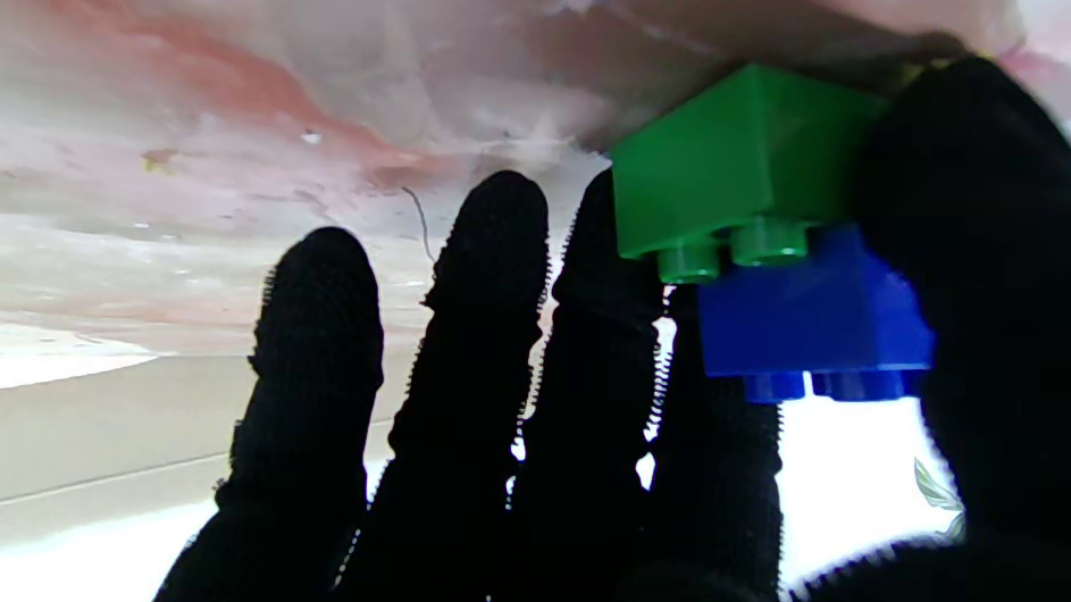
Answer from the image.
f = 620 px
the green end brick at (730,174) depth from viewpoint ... 7.8 cm
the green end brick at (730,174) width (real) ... 3.4 cm
